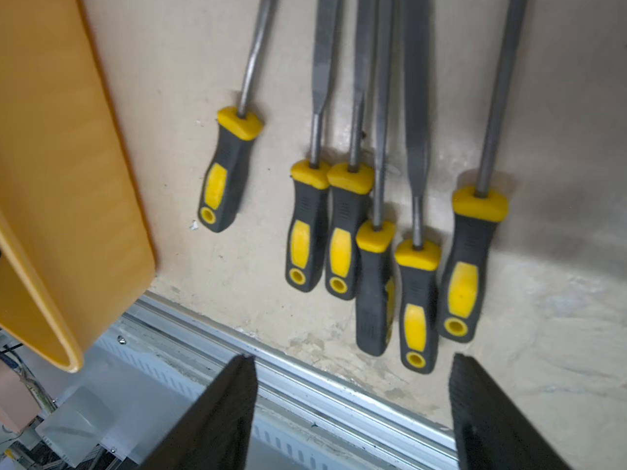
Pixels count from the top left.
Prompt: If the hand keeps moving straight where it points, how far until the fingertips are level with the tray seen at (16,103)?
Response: I'd say 66 millimetres.

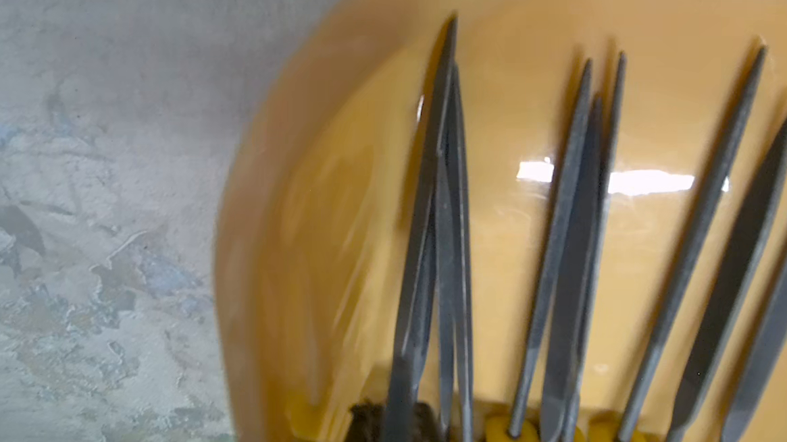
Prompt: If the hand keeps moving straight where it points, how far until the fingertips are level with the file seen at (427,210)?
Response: I'd say 32 millimetres.

